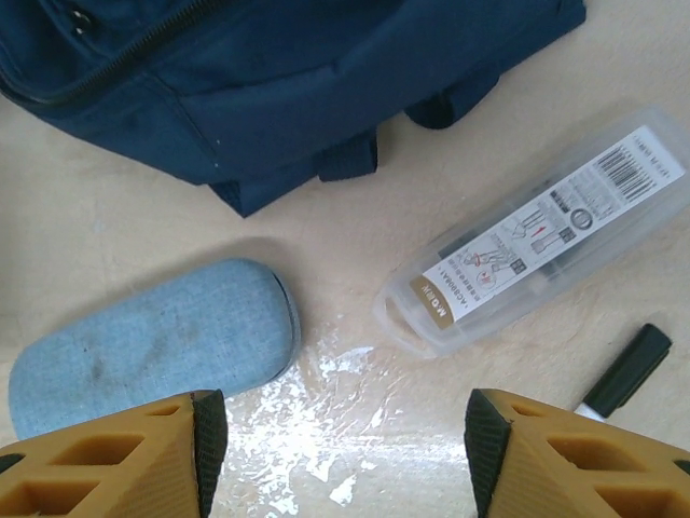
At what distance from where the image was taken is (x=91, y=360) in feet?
0.672

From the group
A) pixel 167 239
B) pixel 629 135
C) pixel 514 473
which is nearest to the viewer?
pixel 514 473

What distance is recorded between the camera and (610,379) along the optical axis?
0.573 ft

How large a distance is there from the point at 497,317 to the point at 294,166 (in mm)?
114

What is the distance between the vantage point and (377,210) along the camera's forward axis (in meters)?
0.206

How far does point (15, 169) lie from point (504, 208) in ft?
0.924

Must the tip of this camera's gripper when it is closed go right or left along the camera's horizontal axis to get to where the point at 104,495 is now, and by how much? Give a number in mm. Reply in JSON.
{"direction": "left", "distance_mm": 33}

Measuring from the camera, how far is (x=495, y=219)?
0.178 meters

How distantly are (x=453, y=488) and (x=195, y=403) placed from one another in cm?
15.8

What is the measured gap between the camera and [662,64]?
0.180 m

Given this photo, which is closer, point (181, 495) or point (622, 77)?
point (181, 495)

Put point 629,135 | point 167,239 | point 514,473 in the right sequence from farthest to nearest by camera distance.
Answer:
point 167,239
point 629,135
point 514,473

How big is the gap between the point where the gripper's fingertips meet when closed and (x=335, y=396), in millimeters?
119

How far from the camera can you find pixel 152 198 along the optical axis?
0.234 m

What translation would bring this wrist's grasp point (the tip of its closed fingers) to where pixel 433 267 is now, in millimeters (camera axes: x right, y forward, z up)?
(36, 88, 32)

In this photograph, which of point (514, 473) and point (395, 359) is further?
point (395, 359)

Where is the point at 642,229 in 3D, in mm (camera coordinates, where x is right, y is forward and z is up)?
(117, 166, 11)

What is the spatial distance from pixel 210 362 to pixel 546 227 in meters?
0.154

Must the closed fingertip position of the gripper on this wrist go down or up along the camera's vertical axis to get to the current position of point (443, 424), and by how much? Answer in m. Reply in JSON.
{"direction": "down", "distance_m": 0.042}

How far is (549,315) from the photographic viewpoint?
0.187 meters

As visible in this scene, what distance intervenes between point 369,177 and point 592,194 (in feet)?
0.318

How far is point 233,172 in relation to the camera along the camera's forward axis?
18.7 cm

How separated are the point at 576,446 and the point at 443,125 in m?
0.157

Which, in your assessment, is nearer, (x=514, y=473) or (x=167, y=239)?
(x=514, y=473)

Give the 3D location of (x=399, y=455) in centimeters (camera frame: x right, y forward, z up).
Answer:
(2.5, 20.0, -9.4)

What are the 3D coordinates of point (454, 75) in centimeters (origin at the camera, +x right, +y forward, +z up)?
(4.3, 16.9, 7.4)

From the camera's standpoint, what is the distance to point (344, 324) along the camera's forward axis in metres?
0.208
